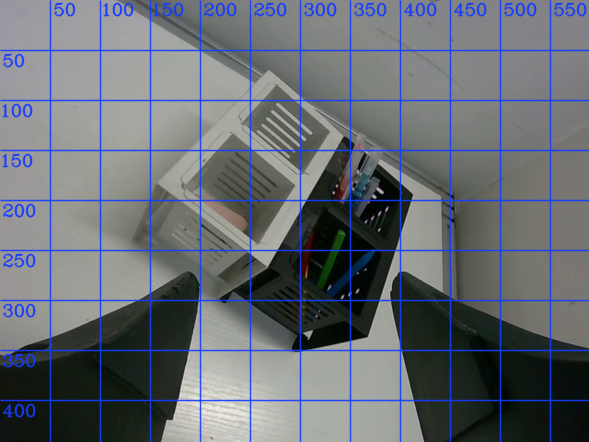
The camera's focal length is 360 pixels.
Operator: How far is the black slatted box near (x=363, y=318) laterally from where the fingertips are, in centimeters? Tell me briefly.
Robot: Probably 6.2 cm right.
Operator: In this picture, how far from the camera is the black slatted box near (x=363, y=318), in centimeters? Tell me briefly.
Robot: The black slatted box near (x=363, y=318) sits about 33.0 cm away.
